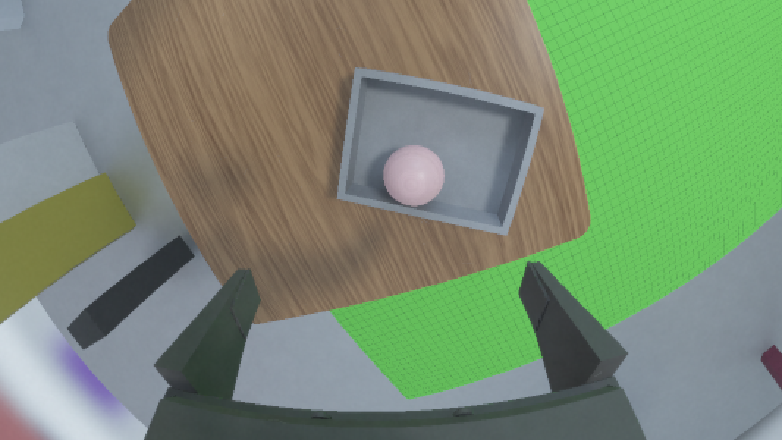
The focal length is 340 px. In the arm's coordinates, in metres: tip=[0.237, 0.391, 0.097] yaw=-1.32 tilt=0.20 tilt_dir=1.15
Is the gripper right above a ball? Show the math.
Ball: pixel (414, 175)
Going straight down, the gripper lands at: (411, 195)
Offset right in the picture ≈ 0.003 m
Offset up in the picture ≈ 0.014 m
Picture right, in the arm's axes = (cos(yaw), sin(yaw)) = (cos(-1.32), sin(-1.32)) = (0.248, -0.969)
Picture up, in the arm's axes = (-sin(yaw), cos(yaw)) = (0.969, 0.248)
Move = offset right × picture right + offset up × picture up = 0.003 × (0.248, -0.969) + 0.014 × (0.969, 0.248) = (0.014, 0.001) m
Goal = tip + move = (0.237, 0.391) + (0.014, 0.001) = (0.251, 0.392) m
Length of the move = √(0.014² + 0.001²) = 0.014 m
Lined up (within 0.02 m)? 0.014 < 0.02, so yes
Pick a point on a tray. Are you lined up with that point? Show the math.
Tray: pixel (449, 128)
Going straight down, the gripper lands at: (411, 195)
Offset right in the picture ≈ 0.025 m
Offset up in the picture ≈ 0.038 m
Picture right, in the arm's axes = (cos(yaw), sin(yaw)) = (cos(-1.32), sin(-1.32)) = (0.248, -0.969)
Picture up, in the arm's axes = (-sin(yaw), cos(yaw)) = (0.969, 0.248)
Move = offset right × picture right + offset up × picture up = 0.025 × (0.248, -0.969) + 0.038 × (0.969, 0.248) = (0.043, -0.015) m
Goal = tip + move = (0.237, 0.391) + (0.043, -0.015) = (0.280, 0.376) m
Length of the move = √(0.043² + (-0.015)²) = 0.046 m
Lined up (within 0.02 m)? 0.046 ≥ 0.02, so no
